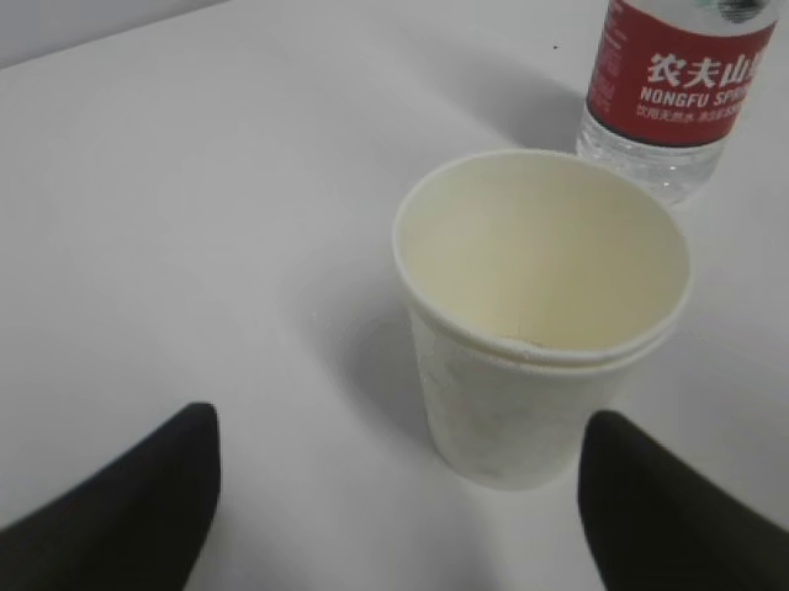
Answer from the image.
* **fingers to the pale yellowish paper cup near (544, 267) forward along the tool axis:** 7.8 centimeters.
* **fingers to the bottle near (678, 60) forward along the tool axis:** 14.2 centimeters.
* **fingertip centering move for the pale yellowish paper cup near (544, 267):** 4.4 centimeters right, then 0.7 centimeters up.
* **the bottle near (678, 60) left/right from fingers:** 10.3 centimeters right.
